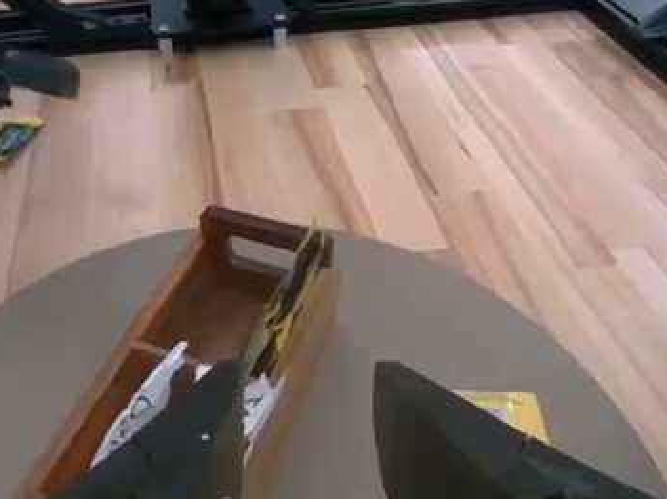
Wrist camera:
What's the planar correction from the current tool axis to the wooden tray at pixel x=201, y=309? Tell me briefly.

Shift 2 inches left and 3 inches down.

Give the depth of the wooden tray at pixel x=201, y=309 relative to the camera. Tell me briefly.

Estimated at 13 inches.

